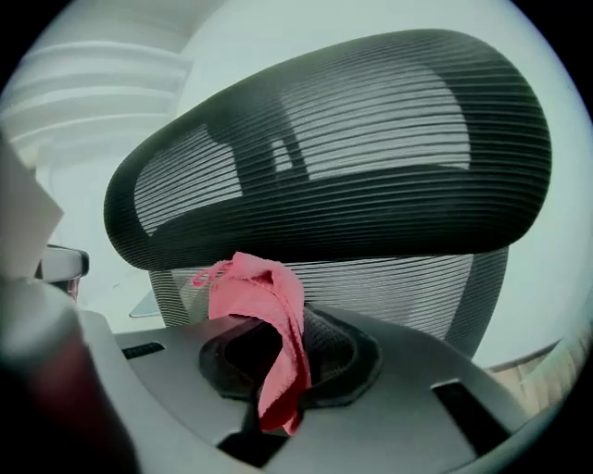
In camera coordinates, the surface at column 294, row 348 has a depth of 3.6 inches.
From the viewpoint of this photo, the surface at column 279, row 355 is 3.6 inches away.
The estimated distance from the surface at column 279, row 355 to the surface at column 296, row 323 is 1.3 inches.
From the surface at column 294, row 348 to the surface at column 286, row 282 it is 2.1 inches.
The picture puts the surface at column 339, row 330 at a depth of 2.5 inches.
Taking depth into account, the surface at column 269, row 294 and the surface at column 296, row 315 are 1.0 inches apart.
